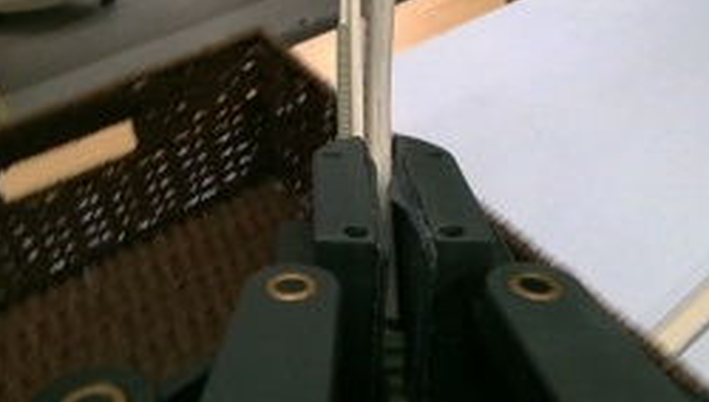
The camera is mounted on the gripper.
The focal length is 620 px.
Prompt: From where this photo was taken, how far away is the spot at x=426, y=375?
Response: ~84 millimeters

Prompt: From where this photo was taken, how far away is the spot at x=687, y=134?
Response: ~480 millimeters

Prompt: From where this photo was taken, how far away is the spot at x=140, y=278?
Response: ~370 millimeters

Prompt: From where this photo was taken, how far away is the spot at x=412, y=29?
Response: ~615 millimeters

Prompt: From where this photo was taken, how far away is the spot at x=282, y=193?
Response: ~417 millimeters

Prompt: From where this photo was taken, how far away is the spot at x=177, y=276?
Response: ~371 millimeters

